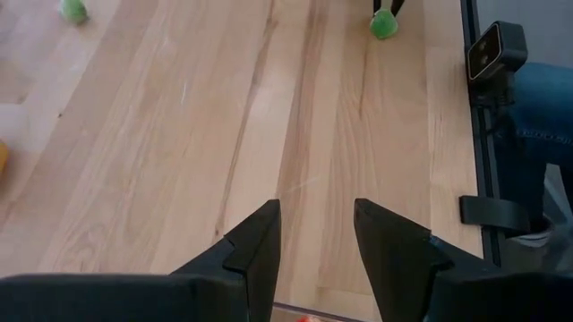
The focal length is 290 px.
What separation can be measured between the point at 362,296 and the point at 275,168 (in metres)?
0.133

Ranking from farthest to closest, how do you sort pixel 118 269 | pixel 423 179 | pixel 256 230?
pixel 423 179
pixel 118 269
pixel 256 230

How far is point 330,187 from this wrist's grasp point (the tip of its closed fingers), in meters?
0.164

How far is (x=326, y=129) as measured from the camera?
294 mm

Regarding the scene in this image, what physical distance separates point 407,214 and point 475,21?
26.7cm

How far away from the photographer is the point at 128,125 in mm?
295

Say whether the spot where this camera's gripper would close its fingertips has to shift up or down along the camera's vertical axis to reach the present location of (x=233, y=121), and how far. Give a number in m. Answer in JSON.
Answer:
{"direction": "up", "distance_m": 0.063}

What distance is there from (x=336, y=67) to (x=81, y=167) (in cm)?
28.0

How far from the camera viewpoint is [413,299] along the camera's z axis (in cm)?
6.4

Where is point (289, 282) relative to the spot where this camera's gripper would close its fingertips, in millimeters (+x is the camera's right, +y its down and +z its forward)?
(-10, 79, 130)

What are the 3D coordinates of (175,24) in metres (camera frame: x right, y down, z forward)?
(-0.137, -0.168, 0.347)

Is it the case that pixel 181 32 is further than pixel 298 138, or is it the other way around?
pixel 181 32

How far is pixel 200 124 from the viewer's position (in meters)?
0.295

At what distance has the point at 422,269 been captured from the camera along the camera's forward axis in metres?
0.061

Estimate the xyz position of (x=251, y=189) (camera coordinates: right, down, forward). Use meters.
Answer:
(-0.035, 0.023, 0.270)

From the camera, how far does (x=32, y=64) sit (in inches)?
12.76

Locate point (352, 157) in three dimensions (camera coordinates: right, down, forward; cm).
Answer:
(6.1, -0.6, 28.2)

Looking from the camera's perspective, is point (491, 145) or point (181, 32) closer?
point (491, 145)

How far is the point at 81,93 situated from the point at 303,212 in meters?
0.269

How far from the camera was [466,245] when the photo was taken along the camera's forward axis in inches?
9.88

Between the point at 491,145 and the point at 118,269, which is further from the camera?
the point at 491,145

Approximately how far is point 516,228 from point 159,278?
0.304 metres

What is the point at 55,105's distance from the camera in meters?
0.304

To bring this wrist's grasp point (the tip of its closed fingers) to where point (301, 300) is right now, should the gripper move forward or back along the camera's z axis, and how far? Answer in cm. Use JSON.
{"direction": "forward", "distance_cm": 12.5}

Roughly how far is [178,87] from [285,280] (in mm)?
226

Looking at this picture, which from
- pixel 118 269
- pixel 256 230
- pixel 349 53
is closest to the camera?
pixel 256 230

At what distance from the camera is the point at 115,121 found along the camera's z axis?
0.297m
